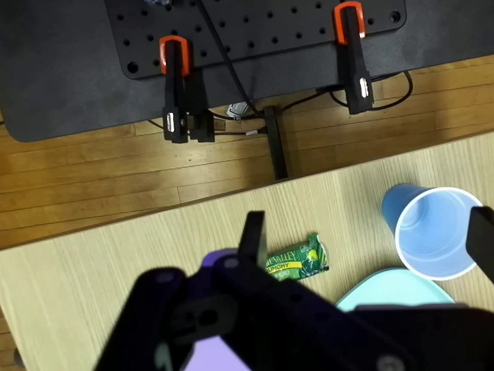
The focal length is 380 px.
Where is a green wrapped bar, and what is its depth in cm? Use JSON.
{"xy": [296, 263], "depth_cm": 45.8}
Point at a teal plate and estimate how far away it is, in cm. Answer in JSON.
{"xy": [397, 288], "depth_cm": 49.2}
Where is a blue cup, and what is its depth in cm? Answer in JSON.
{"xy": [434, 232], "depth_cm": 43.8}
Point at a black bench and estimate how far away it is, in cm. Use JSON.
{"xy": [67, 93], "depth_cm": 41.1}
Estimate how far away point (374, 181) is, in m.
0.468
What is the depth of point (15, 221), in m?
1.212
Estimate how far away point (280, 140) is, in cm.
118.4
